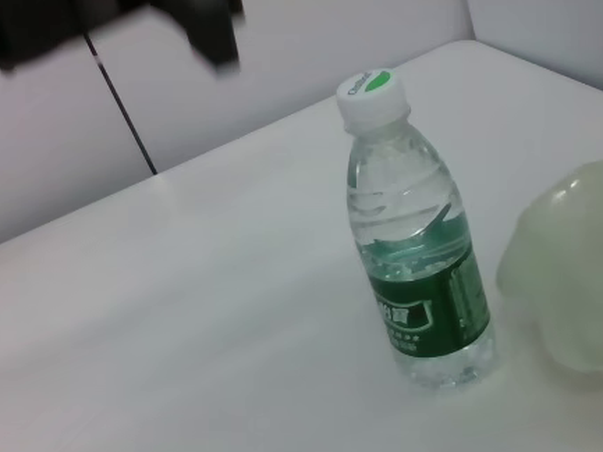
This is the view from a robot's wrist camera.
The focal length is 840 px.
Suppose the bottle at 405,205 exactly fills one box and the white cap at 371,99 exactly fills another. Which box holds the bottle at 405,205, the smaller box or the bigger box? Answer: the bigger box
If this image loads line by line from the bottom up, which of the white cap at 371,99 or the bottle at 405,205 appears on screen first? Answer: the bottle
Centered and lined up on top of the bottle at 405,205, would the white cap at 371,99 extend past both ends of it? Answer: no
